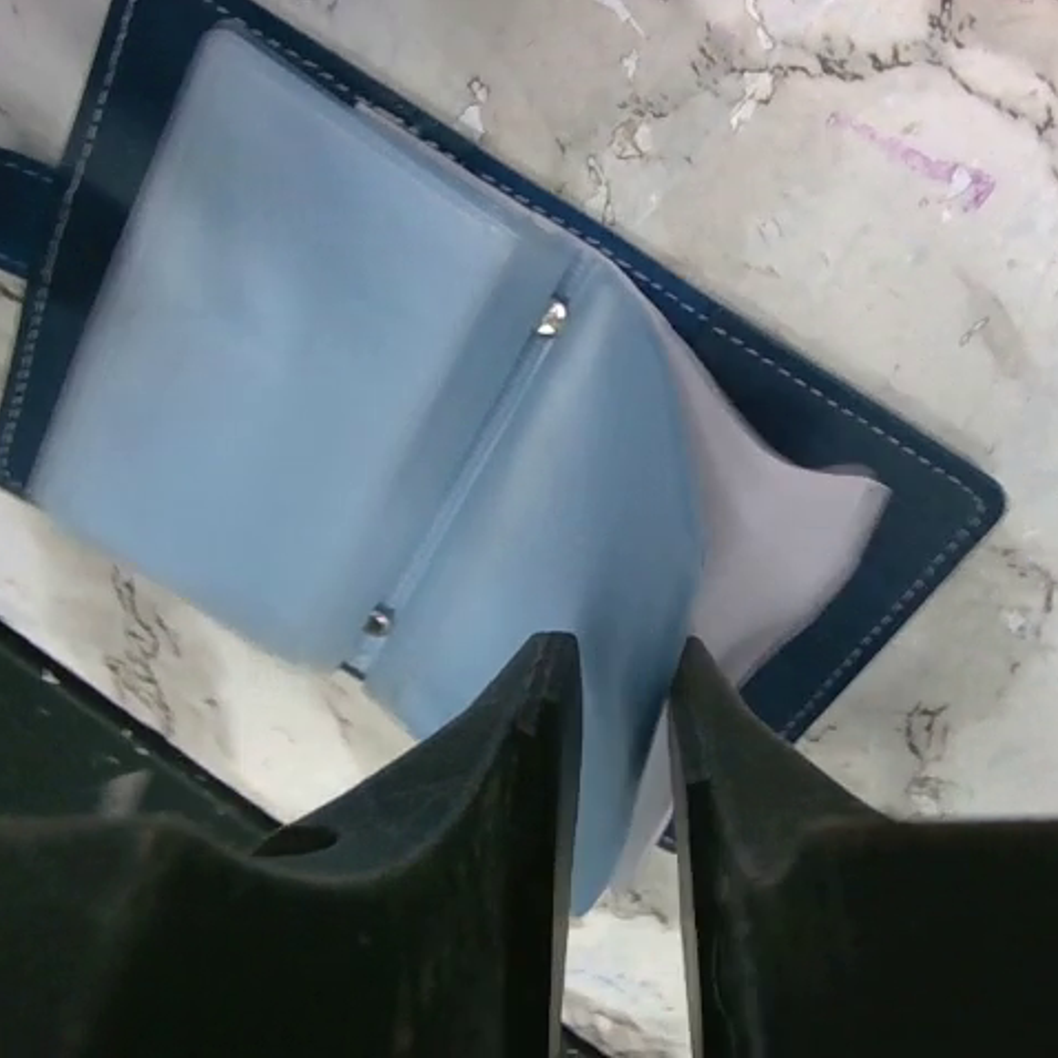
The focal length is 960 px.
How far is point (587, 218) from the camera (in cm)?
15.0
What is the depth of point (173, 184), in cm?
14.8
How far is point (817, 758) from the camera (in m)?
0.192
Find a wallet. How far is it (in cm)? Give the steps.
Location: (379, 406)
Opposite edges: (59, 163), (815, 716)
Apparent size = sqrt((815 - 59)^2 + (716 - 163)^2) = 937 px
Real size: about 16.2 cm
Depth = focal length * real size / apparent size = 960 * 16.2 / 937 = 16.6 cm
